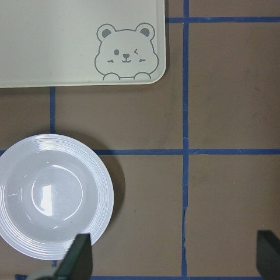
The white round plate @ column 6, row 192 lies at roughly 0.49 meters from the camera.
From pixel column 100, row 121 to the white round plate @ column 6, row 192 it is 0.21 meters.
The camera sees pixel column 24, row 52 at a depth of 0.50 meters.
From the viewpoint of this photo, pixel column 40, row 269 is 0.52 meters away.
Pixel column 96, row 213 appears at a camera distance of 0.49 meters.
